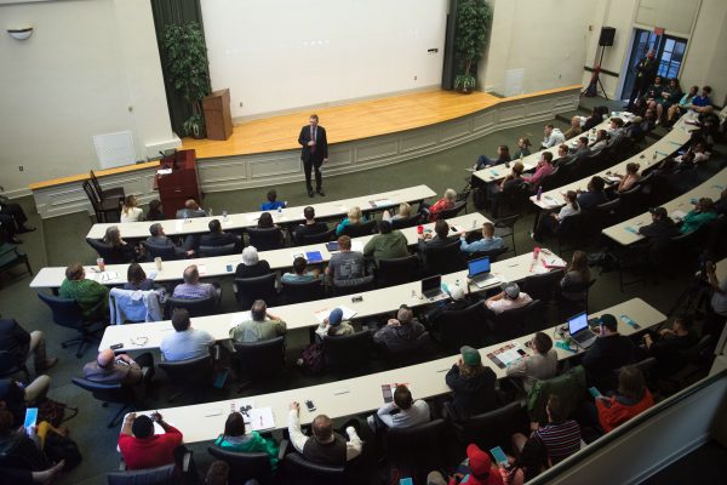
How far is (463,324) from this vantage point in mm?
6223

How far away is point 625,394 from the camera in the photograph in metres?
4.77

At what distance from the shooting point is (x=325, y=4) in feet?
40.1

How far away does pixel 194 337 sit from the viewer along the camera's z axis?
18.7ft

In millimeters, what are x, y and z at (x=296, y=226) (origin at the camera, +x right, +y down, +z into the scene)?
(-1045, -254, 8641)

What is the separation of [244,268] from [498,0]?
1076 centimetres

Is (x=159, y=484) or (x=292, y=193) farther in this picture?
(x=292, y=193)

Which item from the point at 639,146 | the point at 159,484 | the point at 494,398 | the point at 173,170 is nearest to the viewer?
the point at 159,484

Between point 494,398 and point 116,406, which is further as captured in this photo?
point 116,406

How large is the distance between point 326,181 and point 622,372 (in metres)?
7.73

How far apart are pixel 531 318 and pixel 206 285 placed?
161 inches

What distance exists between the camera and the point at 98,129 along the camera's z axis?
10445mm

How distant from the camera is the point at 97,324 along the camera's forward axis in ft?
24.0

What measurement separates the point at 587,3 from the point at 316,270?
12.9 meters

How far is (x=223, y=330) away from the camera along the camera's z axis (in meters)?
6.07

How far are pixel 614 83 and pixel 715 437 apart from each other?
1383 cm

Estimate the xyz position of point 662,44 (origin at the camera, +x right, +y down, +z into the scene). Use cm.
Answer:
(798, -529, 1485)

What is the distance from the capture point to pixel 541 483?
127 inches

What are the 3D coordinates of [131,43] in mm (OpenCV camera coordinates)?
(-4139, -3555, 9914)

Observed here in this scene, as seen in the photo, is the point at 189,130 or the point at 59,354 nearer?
the point at 59,354

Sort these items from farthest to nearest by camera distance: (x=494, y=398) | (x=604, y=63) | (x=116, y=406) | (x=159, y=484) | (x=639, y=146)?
(x=604, y=63) > (x=639, y=146) > (x=116, y=406) > (x=494, y=398) > (x=159, y=484)

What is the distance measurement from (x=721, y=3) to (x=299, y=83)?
9.98m

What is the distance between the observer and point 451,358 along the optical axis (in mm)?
5605
